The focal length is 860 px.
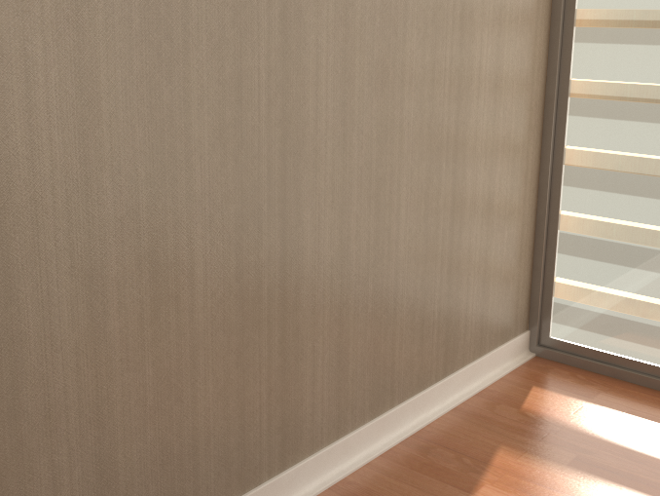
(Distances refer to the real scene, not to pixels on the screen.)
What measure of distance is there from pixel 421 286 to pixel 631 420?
1.05 m

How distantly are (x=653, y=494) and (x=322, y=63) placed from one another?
6.07 feet

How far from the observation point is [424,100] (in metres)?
3.14

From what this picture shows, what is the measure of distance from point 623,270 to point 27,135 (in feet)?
9.15

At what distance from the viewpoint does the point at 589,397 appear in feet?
12.3

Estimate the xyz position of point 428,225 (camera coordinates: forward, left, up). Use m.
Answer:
(3.32, -0.38, 0.09)

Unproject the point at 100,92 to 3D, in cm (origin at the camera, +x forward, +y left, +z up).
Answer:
(204, 55, 37)

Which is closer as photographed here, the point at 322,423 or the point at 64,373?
the point at 64,373

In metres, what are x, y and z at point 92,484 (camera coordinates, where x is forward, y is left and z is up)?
(2.26, 0.62, -0.62)

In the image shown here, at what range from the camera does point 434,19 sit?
10.2ft

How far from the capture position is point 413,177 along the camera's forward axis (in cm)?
317

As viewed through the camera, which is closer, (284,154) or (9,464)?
(9,464)

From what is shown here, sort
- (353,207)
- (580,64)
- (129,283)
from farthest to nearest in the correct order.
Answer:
1. (580,64)
2. (353,207)
3. (129,283)

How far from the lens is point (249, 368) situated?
2654 millimetres

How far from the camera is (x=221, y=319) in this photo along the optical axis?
2517 millimetres

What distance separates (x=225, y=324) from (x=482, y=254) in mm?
1516

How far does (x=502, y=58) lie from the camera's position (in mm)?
3531

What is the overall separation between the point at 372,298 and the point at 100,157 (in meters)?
1.31

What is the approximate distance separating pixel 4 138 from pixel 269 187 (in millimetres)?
882

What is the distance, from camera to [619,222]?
382 centimetres

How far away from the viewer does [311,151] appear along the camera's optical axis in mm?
2698

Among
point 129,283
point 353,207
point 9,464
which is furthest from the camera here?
point 353,207
